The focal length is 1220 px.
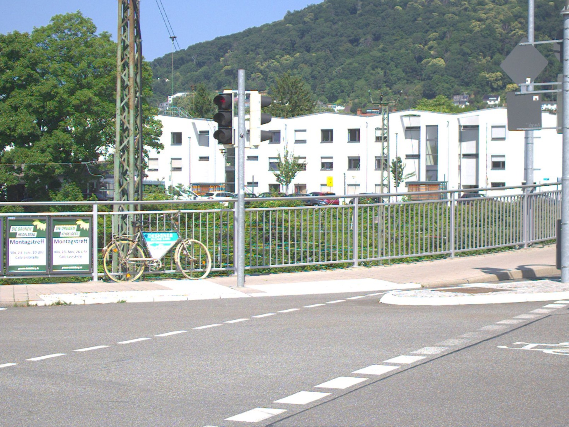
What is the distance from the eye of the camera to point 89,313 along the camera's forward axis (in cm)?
1578

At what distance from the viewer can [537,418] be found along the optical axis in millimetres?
8058

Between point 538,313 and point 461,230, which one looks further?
point 461,230

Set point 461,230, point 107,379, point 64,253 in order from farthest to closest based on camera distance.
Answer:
point 461,230 → point 64,253 → point 107,379

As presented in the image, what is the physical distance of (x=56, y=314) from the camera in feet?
51.7

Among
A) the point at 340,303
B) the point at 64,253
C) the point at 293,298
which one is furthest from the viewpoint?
the point at 64,253

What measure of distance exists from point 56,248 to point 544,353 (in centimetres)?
1045

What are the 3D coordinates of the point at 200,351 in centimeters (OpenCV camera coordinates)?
(-79, 129, 1144)

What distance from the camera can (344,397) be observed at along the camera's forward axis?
8.97 metres

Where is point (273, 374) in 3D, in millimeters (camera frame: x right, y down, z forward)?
(-89, 1308, 9995)

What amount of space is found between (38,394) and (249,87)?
10509 millimetres

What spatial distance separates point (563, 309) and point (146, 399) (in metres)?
7.84

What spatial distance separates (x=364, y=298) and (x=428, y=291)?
910 millimetres

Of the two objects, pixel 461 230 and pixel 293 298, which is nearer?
pixel 293 298

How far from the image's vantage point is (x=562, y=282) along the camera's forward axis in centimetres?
1867

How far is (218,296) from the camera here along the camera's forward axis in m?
18.0

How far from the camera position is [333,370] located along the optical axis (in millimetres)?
10203

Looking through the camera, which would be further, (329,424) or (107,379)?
(107,379)

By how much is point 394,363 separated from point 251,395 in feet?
5.98

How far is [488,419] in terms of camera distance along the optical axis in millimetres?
8014

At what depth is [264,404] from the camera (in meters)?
8.73

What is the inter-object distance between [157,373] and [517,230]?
15685mm

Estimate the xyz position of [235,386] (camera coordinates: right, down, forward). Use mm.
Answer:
(-378, 1339, 9496)
